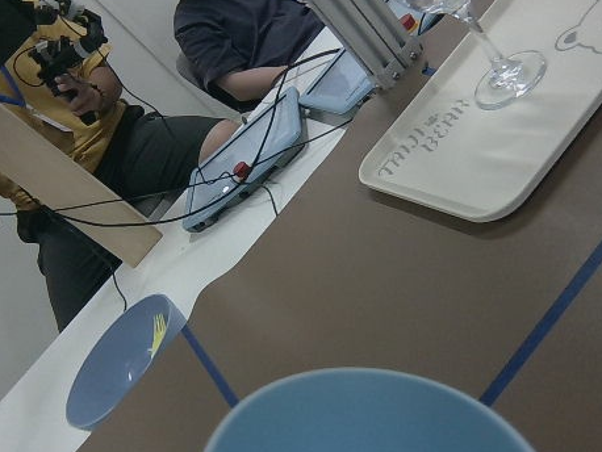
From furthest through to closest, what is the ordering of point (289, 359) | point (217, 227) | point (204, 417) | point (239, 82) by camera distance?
point (239, 82)
point (217, 227)
point (204, 417)
point (289, 359)

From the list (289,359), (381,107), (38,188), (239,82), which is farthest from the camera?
(239,82)

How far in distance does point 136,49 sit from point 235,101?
2.427 ft

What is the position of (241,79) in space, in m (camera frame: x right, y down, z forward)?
(-0.171, -0.420, 1.766)

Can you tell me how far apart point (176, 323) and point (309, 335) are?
282mm

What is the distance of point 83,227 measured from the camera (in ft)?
3.984

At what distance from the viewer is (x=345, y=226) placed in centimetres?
60.1

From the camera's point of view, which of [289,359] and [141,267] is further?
[141,267]

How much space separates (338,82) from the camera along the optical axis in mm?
1064

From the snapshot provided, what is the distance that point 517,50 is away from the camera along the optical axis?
582 mm

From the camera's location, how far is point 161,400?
0.629m

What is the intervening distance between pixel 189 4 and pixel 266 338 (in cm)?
151.1

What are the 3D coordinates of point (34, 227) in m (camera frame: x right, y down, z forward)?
(-0.679, 0.005, 1.576)

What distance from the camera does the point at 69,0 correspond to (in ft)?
3.941

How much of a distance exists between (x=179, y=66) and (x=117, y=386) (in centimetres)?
131.5

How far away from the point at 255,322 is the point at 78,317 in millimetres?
820

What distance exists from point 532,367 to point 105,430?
1.604 ft

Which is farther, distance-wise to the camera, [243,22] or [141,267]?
[243,22]

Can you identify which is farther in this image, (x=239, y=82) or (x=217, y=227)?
(x=239, y=82)

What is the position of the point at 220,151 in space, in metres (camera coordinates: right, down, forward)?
(-0.164, -0.151, 1.247)

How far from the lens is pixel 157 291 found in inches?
43.14

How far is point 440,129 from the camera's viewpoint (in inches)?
23.14

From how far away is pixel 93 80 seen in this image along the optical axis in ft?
5.062
